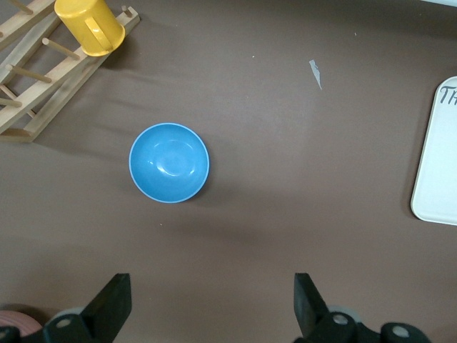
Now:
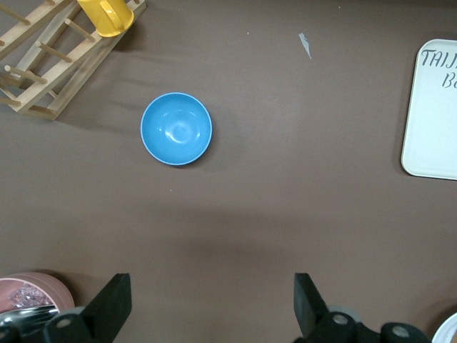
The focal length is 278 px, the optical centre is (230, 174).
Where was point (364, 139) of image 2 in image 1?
[373, 179]
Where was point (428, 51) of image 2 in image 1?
[447, 88]
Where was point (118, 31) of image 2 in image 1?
[107, 50]
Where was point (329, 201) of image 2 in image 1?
[332, 242]
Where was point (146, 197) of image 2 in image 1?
[133, 231]
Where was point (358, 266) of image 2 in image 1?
[357, 311]
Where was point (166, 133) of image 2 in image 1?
[158, 166]
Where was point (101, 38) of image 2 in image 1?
[87, 56]
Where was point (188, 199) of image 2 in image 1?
[180, 234]
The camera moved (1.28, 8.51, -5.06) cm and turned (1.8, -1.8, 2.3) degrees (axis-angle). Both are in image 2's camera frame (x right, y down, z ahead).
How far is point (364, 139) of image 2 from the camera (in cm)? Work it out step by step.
Same point in image 1: (373, 179)
Lens distortion: small
With the camera's turn undone = (373, 179) rotated by (-1.8, 1.8, -2.3) degrees = (385, 182)
Parallax in y = 182 − 139 = 43 px
Pixels from centre = 182 − 174 = 8 px
Depth = (focal length × move down − pixels from centre × move ahead) ÷ parallax = (278 × 8.51 − 8 × (-5.06)) ÷ 43 = (2365.78 − (-40.48)) ÷ 43 = 2406.26 ÷ 43 = 56.0 cm
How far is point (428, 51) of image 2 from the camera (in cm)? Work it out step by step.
Same point in image 1: (447, 88)
Lens distortion: small
With the camera's turn undone = (447, 88) rotated by (-1.8, 1.8, -2.3) degrees = (456, 87)
Parallax in y = 87 − 51 = 36 px
Pixels from centre = 87 − 174 = -87 px
Depth = (focal length × move down − pixels from centre × move ahead) ÷ parallax = (278 × 8.51 − (-87) × (-5.06)) ÷ 36 = (2365.78 − 440.22) ÷ 36 = 1925.56 ÷ 36 = 53.5 cm
